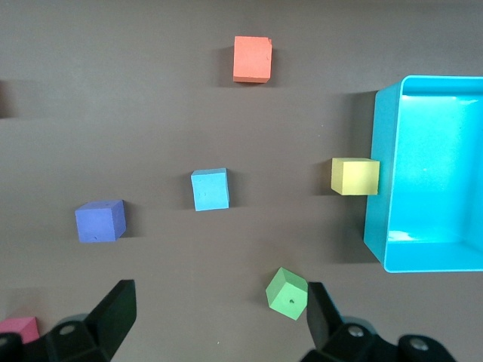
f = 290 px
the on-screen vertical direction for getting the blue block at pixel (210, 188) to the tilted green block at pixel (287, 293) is down
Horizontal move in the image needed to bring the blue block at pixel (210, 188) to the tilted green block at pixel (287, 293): right.
